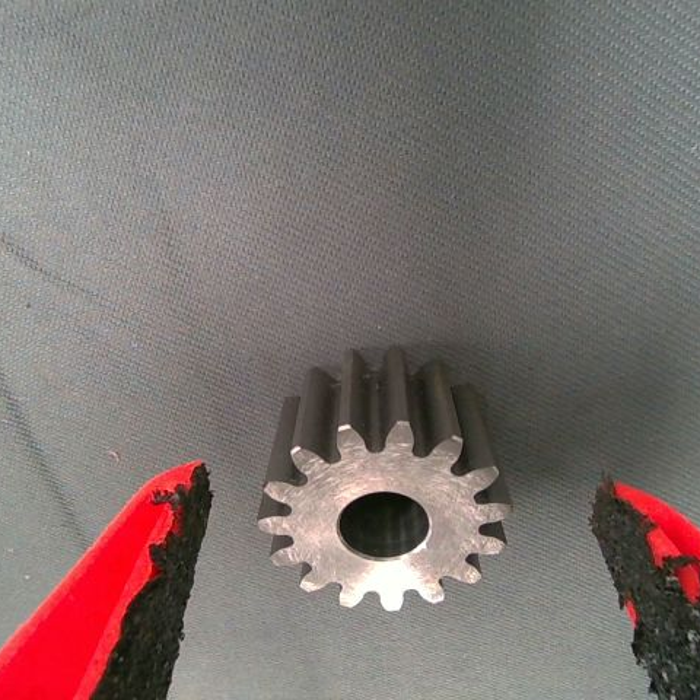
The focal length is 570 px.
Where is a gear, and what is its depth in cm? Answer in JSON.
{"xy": [430, 506], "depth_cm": 9.5}
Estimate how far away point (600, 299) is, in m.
0.105
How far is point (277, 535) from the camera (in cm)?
10.4
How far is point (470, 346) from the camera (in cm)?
10.9
